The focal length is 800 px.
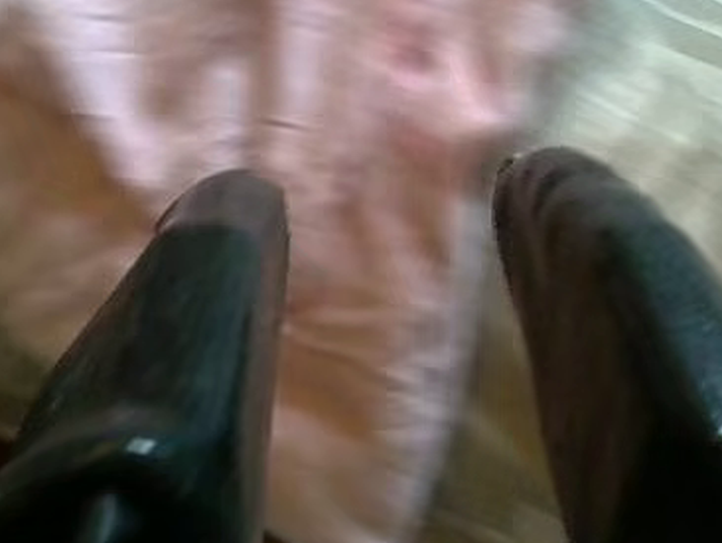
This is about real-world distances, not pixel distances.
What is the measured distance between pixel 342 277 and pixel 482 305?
0.03 metres

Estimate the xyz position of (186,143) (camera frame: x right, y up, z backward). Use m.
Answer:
(-0.044, 0.032, -0.199)

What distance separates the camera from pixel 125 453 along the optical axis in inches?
2.56

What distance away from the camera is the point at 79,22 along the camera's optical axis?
8.00 inches

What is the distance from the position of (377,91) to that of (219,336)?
5.46 inches

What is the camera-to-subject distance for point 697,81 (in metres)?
0.21

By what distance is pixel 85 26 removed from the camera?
0.667ft

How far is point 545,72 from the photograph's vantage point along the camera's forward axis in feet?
0.62

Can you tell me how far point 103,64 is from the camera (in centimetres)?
20.1

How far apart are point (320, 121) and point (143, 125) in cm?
4.5

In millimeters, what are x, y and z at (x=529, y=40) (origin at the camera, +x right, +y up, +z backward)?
(41, 57, -193)

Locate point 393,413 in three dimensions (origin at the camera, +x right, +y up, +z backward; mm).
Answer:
(7, -34, -186)

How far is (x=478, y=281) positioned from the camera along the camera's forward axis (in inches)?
7.18

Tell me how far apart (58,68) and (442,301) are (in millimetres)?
114

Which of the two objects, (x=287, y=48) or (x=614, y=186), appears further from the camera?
(x=287, y=48)

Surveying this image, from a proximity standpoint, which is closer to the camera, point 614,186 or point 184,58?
point 614,186

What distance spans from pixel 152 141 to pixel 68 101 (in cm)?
2.4

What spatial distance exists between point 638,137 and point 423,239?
0.06 meters

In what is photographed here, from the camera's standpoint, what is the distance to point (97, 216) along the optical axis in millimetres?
203

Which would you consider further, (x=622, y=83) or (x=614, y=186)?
(x=622, y=83)

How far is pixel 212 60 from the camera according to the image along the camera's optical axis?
20.3 cm
